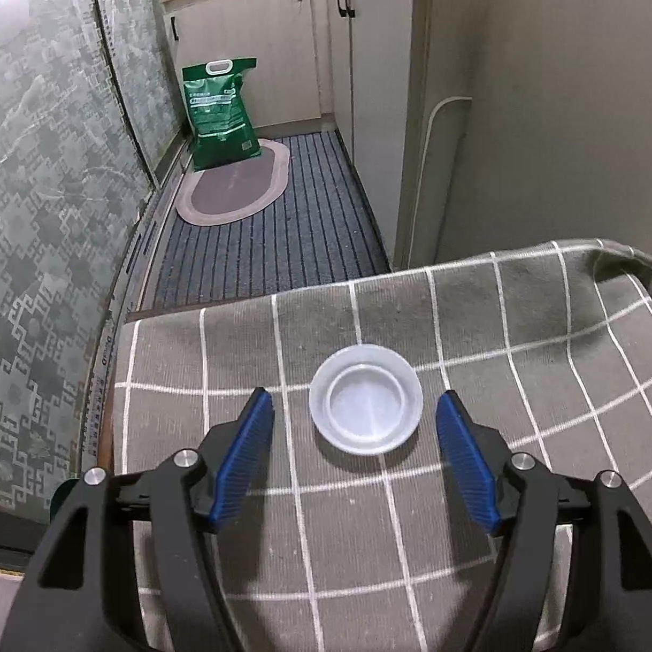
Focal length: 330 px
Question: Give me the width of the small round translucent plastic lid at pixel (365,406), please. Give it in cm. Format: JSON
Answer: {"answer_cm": 4.2}

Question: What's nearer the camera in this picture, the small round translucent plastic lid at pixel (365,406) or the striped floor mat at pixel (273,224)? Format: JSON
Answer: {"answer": "small round translucent plastic lid"}

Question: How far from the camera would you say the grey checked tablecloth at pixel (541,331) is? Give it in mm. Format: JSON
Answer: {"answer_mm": 131}

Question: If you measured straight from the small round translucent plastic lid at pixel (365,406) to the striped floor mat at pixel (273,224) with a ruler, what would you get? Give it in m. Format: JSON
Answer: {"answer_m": 0.829}

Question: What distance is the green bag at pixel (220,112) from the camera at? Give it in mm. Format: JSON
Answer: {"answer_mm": 952}

